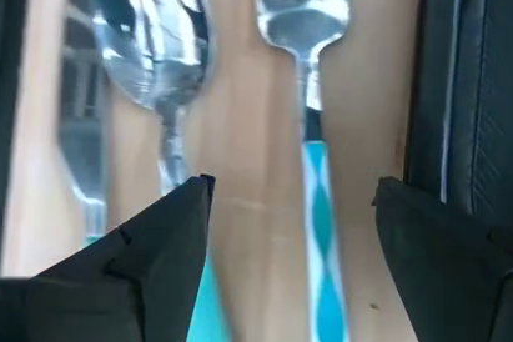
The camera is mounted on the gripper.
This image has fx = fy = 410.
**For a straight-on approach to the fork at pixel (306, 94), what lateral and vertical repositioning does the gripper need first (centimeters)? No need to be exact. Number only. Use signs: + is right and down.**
[0, -2]

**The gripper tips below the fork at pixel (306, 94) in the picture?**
Yes

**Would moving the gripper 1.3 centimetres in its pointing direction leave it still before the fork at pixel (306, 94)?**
Yes

